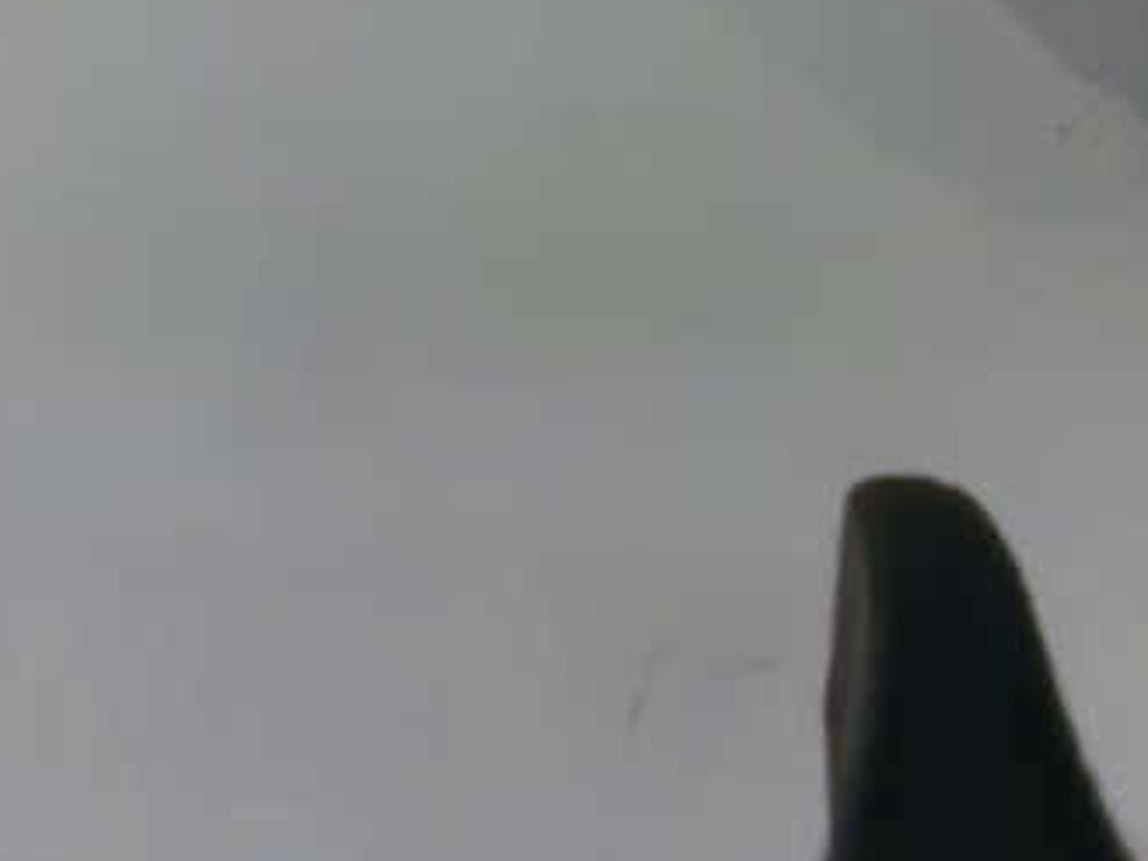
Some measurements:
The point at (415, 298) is 0 mm above the table.
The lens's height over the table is 424 mm.
